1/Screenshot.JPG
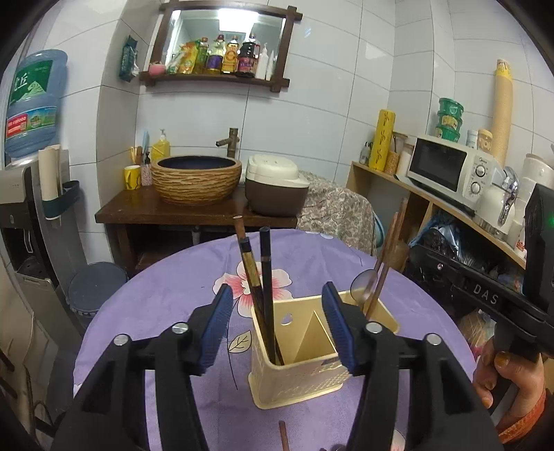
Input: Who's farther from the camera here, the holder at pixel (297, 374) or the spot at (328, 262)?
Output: spot at (328, 262)
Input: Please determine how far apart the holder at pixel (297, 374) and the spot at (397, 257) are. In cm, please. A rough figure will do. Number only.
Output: 109
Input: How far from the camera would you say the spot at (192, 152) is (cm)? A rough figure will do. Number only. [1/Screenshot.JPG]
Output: 100
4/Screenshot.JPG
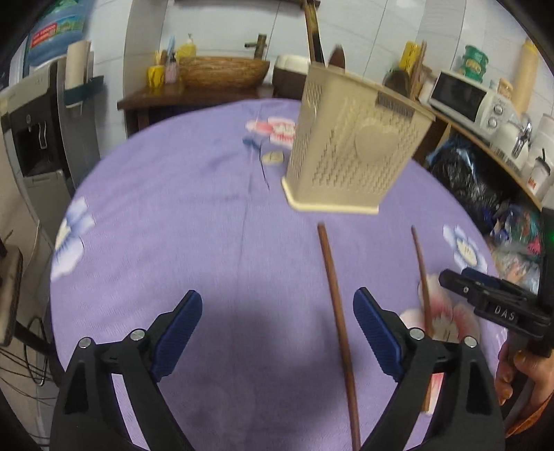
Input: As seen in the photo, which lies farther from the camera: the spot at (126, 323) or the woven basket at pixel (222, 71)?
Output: woven basket at pixel (222, 71)
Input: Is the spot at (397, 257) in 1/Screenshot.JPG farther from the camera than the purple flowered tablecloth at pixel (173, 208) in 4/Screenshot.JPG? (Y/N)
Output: Y
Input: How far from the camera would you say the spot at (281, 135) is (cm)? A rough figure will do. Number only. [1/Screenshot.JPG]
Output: 108
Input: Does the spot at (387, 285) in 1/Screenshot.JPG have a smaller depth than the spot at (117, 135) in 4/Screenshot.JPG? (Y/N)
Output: Y
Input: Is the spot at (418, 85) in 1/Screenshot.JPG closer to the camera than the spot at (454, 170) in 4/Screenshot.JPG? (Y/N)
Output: N
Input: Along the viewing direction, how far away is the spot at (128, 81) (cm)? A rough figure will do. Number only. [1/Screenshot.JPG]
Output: 56
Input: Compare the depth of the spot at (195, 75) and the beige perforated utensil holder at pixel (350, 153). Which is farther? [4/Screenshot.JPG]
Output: spot at (195, 75)
